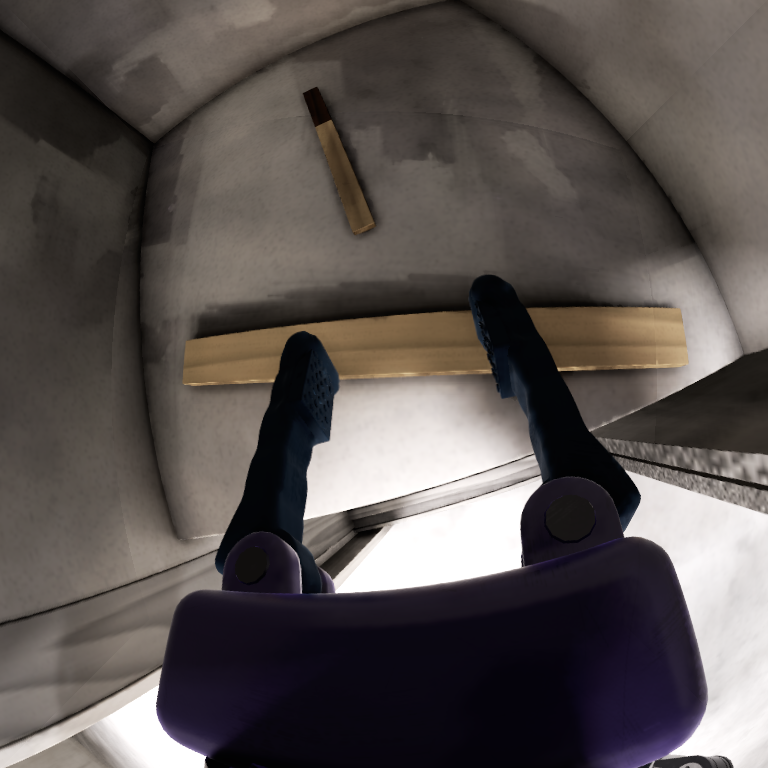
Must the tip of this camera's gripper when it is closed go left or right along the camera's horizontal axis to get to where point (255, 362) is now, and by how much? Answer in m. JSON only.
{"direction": "left", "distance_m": 0.089}

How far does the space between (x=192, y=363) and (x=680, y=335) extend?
325mm

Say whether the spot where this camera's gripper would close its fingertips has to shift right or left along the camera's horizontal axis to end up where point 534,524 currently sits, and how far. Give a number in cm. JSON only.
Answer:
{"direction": "right", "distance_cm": 2.0}

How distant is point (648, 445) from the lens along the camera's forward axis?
0.692 ft

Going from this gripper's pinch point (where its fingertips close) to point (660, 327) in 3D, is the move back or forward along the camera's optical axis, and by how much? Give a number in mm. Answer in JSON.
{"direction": "forward", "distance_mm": 18}

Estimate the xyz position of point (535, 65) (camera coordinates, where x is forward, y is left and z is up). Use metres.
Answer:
(0.199, -0.138, 0.291)

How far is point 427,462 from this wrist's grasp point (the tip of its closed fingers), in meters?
0.088

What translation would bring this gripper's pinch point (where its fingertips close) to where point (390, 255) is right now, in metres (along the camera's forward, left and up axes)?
(0.078, 0.002, 0.064)

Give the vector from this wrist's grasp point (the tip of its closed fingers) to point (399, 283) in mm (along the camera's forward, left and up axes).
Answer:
(74, -4, 43)

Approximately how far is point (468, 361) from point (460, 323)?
0.021 meters

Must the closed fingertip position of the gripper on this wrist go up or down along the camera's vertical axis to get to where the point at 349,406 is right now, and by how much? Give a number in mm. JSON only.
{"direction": "down", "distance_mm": 32}

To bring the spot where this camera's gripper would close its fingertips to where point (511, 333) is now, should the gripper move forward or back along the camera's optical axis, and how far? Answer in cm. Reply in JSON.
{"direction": "back", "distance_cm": 3.9}

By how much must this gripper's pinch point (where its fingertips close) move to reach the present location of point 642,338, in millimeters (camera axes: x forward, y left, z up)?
(21, -138, 7)

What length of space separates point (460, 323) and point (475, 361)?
0.074ft

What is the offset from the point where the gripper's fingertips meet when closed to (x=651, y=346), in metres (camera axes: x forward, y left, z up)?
(0.019, -0.144, 0.002)

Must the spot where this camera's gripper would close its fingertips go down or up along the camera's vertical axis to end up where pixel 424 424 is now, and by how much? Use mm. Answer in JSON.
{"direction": "down", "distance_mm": 42}

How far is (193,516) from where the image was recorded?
23.3 centimetres

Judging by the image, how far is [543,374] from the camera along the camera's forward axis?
0.082 metres

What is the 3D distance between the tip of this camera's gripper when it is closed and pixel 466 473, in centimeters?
9.5

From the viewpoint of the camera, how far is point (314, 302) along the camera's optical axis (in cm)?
22.2
